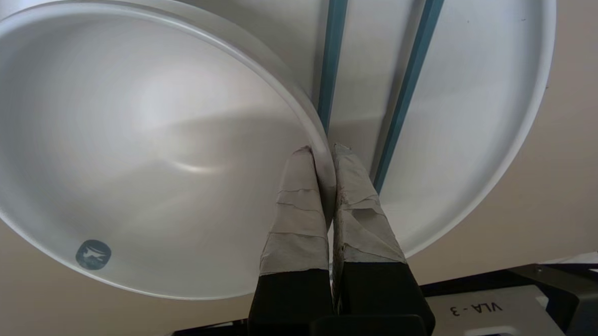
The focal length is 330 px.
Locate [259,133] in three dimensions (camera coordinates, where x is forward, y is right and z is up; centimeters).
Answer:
(17.2, -2.1, 1.8)

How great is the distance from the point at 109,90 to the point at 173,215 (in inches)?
2.95

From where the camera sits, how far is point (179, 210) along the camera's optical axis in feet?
0.618

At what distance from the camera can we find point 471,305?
1.290 ft

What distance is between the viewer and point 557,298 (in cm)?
39.7

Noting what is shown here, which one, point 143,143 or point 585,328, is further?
point 585,328

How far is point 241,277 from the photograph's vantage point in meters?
0.182

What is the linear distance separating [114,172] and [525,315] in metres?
0.450

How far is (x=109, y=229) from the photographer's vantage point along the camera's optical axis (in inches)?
6.86

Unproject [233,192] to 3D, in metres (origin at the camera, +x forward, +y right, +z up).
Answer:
(0.190, -0.038, -0.015)

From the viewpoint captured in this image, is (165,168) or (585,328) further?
(585,328)

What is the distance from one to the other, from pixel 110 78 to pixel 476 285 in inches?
17.95

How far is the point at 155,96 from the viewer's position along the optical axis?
16.4 centimetres

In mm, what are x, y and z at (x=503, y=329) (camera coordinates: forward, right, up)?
(369, 233, -184)

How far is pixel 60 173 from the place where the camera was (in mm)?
160

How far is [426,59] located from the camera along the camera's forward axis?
16.8 centimetres

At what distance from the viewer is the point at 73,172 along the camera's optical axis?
0.533ft

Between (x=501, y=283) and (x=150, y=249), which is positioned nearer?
(x=150, y=249)

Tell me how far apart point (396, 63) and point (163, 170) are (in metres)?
0.139

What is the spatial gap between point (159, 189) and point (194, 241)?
0.036 m

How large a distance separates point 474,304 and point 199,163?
1.247 ft
